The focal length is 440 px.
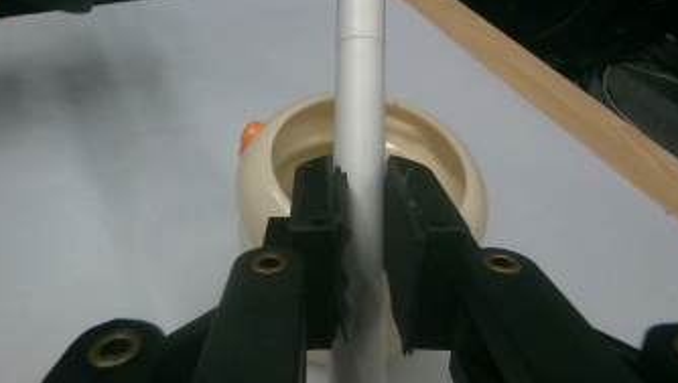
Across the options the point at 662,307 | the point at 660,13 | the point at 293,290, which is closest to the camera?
the point at 293,290

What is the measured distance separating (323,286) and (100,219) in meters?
0.22

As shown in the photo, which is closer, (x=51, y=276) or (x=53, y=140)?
(x=51, y=276)

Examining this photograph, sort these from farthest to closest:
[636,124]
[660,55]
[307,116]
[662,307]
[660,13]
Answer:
[660,55], [660,13], [636,124], [662,307], [307,116]

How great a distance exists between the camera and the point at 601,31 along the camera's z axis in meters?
1.45

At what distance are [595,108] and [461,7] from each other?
0.654 ft

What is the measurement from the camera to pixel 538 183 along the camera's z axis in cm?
32.2

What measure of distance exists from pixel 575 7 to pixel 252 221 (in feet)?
4.69

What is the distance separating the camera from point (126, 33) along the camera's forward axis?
0.37 m

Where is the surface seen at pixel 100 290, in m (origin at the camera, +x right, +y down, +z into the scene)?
(-0.125, 0.052, 0.227)

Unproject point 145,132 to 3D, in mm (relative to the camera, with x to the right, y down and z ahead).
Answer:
(-136, -41, 302)

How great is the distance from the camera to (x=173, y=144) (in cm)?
29.8

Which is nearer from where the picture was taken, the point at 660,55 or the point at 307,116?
the point at 307,116

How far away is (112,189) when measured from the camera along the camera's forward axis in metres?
0.27

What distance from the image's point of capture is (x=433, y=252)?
0.242 ft

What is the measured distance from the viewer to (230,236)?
0.26 meters

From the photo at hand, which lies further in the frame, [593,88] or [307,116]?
[593,88]

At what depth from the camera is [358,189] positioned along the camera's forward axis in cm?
9.7

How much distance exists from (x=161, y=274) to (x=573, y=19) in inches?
56.81

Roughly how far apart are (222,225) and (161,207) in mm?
40

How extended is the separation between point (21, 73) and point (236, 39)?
17.2 centimetres

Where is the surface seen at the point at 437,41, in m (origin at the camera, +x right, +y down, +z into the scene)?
(0.095, -0.147, 0.429)

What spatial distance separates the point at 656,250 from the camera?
0.975 feet
